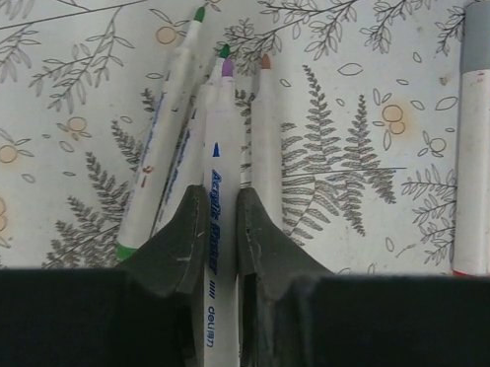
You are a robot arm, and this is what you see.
teleop check: sideways distance from claw to the grey cap? No need to be exact. Don't use digits.
Answer:
right eleven centimetres
Fingertips to the white pen at <264, 106>: how far? No need to be exact. Don't use digits.
Answer:
five centimetres
Going 13 centimetres along the direction the fingers point: short of the grey cap still? Yes or no?
Answer:
no
